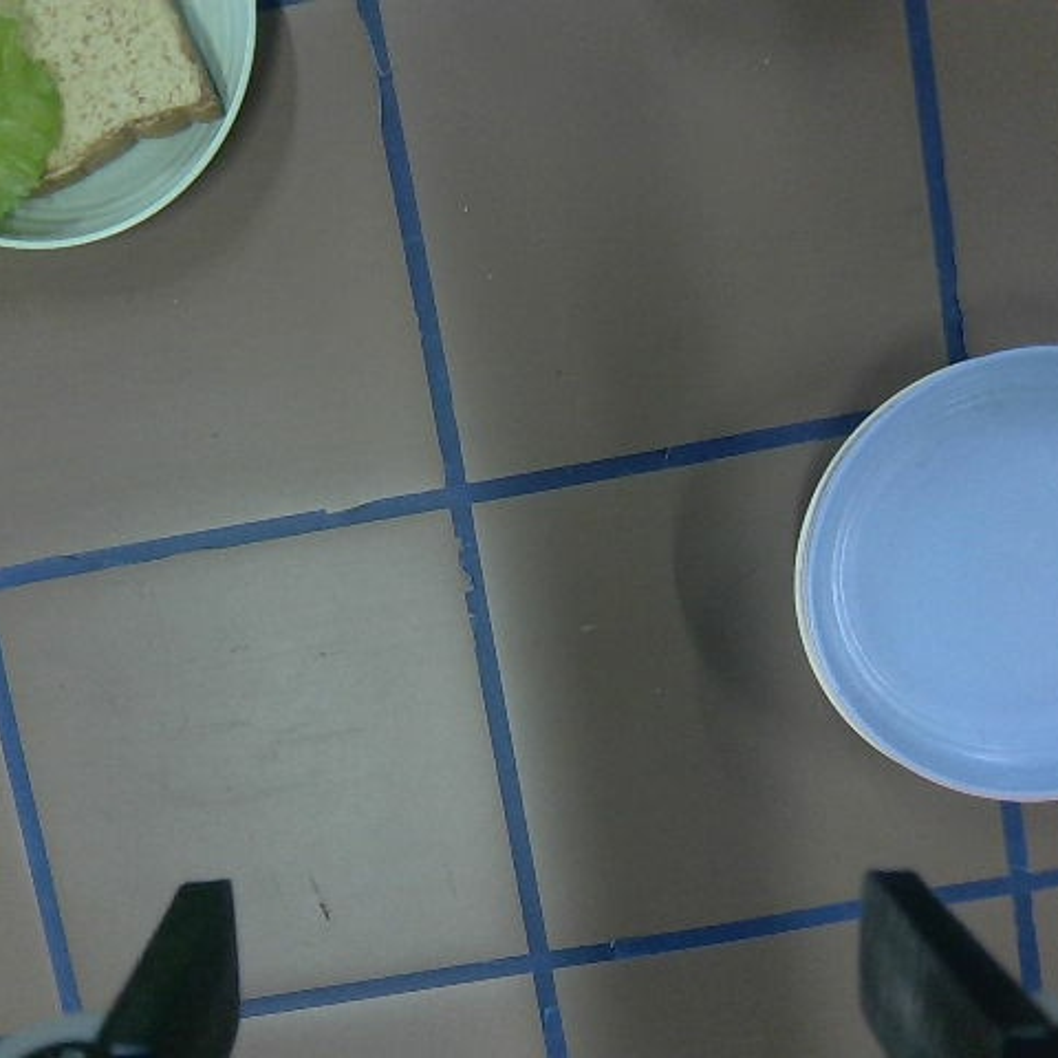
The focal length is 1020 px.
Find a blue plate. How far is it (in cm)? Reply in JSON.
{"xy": [977, 578], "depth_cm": 48.4}
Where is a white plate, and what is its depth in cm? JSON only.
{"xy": [144, 177], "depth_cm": 47.2}
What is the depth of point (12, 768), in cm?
51.4
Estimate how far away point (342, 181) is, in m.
0.478
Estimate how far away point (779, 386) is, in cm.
48.4
